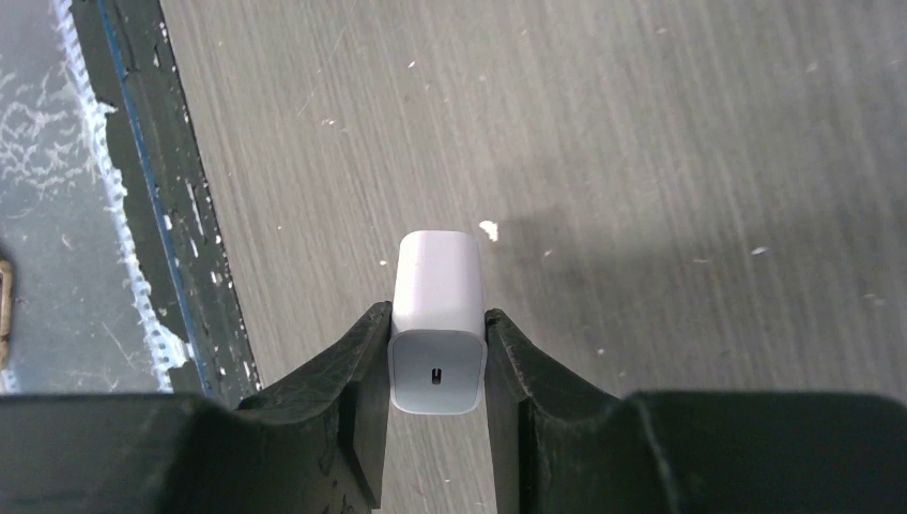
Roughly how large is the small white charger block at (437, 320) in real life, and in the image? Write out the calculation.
Actual size ≈ 5.8 cm
Endpoints: (437, 231), (437, 413)
Size in pixels = 413 − 231 = 182 px
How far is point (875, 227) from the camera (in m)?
0.137
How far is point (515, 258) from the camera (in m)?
0.198
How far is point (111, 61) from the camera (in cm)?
33.0
